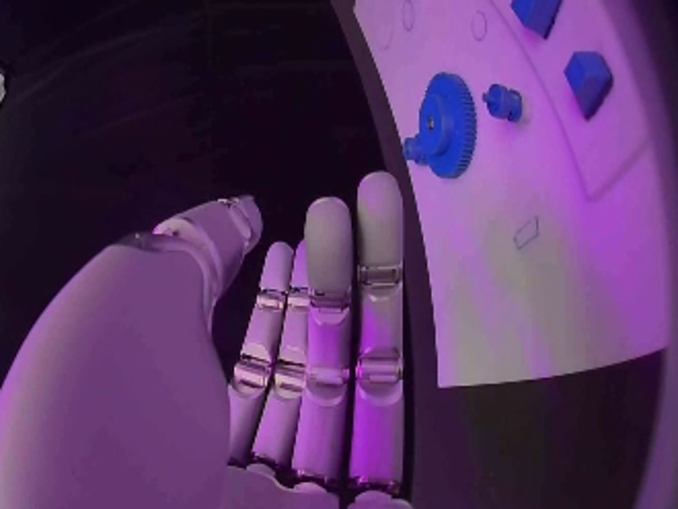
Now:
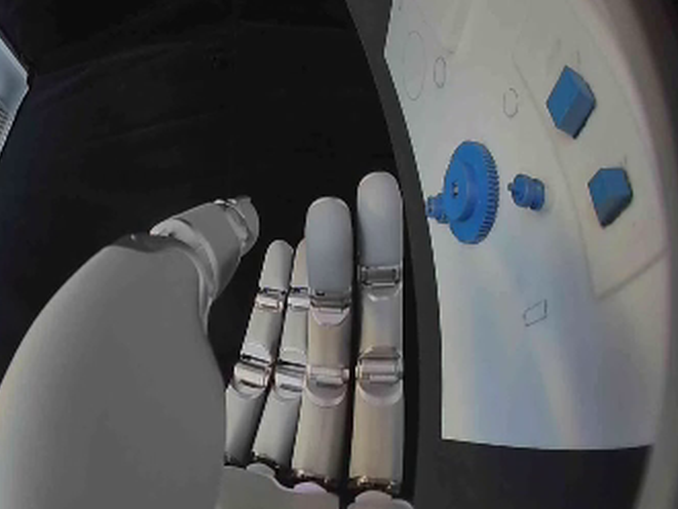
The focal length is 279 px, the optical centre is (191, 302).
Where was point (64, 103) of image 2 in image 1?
[42, 103]
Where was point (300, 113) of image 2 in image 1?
[278, 87]
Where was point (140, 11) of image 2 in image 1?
[113, 3]
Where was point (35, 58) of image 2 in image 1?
[11, 60]
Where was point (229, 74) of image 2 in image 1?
[204, 56]
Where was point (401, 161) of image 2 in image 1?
[378, 116]
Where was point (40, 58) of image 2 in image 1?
[15, 60]
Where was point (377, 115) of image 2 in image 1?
[354, 83]
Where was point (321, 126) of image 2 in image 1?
[299, 97]
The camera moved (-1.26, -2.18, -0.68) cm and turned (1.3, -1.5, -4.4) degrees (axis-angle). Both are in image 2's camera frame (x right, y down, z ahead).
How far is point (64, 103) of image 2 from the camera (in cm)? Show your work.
Same point in image 1: (42, 103)
Lens distortion: too large to triangulate
Depth by eye ≈ 113.7 cm
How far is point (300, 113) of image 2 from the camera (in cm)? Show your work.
Same point in image 1: (278, 87)
Lens distortion: too large to triangulate
Depth by eye ≈ 72.0 cm
